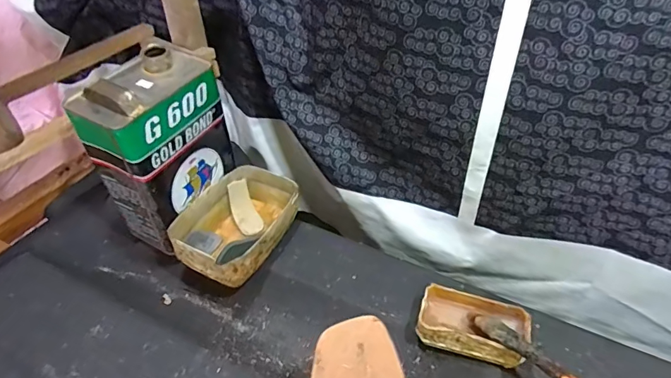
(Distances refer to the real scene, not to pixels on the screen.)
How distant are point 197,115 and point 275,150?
35.0 cm

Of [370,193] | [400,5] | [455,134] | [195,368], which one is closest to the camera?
[195,368]

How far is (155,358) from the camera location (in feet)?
1.762

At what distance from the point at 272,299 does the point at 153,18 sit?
57.2 centimetres

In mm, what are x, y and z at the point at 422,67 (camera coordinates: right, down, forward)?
(122, -170, 622)

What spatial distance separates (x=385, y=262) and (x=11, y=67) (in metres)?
0.894

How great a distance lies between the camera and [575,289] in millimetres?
783

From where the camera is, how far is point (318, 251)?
25.65 inches

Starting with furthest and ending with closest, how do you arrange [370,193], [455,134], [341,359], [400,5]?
[370,193] > [455,134] > [400,5] > [341,359]

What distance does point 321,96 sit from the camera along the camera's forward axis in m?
0.777

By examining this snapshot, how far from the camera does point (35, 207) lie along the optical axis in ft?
2.369

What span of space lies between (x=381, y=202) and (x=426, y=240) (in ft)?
0.356

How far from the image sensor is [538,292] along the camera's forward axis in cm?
82.6

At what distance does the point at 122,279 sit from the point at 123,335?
11.6cm

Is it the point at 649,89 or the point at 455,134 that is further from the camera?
the point at 455,134

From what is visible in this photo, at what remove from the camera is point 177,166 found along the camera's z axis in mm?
586

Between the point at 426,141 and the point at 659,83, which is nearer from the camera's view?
the point at 659,83

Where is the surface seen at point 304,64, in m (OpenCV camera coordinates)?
(-0.053, -0.212, 0.755)

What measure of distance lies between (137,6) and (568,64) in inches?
29.04

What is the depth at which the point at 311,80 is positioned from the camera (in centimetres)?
75.8

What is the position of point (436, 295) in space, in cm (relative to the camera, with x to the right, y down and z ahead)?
(12.9, 13.6, 56.8)

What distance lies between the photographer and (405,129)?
0.705 m

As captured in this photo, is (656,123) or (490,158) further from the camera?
(490,158)
